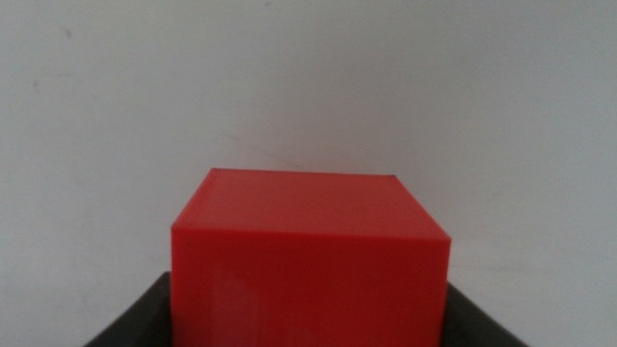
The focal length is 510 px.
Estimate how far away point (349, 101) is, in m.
0.16
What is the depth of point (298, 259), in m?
0.09
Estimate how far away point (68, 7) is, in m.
0.16
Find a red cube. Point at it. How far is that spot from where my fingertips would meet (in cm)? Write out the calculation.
Where the fingertips would meet: at (299, 313), depth ≈ 11.9 cm
Red cube: at (307, 270), depth ≈ 9.5 cm
Ahead = object depth - fingertip depth = 9.5 - 11.9 = -2.4 cm
Right of the fingertips ≈ 0.0 cm
Down from the fingertips ≈ -1.4 cm
Distance = √(ahead² + right² + down²) = √((-2.4)² + 0.0² + (-1.4)²) = 2.8 cm
